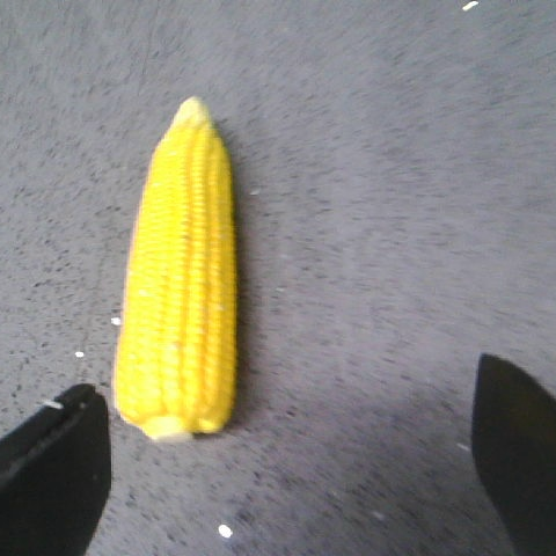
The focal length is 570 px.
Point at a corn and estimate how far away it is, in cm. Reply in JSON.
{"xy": [175, 365], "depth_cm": 22.3}
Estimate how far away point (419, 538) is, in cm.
23.3
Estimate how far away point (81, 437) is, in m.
0.102
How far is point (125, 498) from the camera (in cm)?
24.5
